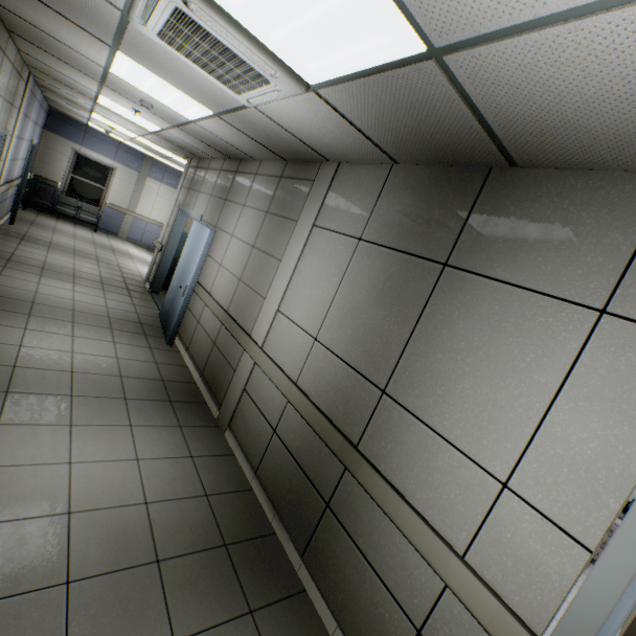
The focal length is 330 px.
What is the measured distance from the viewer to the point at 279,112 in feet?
9.22

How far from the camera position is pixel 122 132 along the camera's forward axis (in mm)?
8747

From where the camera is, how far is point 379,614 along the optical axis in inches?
83.4

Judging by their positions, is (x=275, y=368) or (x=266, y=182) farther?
(x=266, y=182)

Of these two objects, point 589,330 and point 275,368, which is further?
point 275,368

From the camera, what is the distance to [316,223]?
3.54 meters

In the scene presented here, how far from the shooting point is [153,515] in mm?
2616

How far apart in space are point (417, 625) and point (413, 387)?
1323 millimetres

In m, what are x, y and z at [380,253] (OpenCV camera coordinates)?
(0.52, -0.54, 2.77)

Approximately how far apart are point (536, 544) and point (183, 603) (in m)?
2.08

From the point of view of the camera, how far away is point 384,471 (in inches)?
90.7

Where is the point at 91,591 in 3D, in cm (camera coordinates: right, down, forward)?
(-132, 159, 200)

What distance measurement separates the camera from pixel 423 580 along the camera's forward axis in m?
1.97

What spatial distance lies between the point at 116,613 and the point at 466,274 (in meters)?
2.89

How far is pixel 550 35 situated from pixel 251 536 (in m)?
3.50

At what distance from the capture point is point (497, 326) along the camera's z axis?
1.95 metres

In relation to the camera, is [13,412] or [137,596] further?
[13,412]

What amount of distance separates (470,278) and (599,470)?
117 cm

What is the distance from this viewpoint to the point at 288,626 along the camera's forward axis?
227 cm

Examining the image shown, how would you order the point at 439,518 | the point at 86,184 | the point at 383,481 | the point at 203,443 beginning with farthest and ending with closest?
the point at 86,184 → the point at 203,443 → the point at 383,481 → the point at 439,518

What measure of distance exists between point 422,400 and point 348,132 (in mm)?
2084

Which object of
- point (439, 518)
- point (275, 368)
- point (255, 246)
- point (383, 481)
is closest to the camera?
point (439, 518)

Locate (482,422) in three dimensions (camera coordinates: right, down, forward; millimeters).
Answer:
(937, 589, 1903)
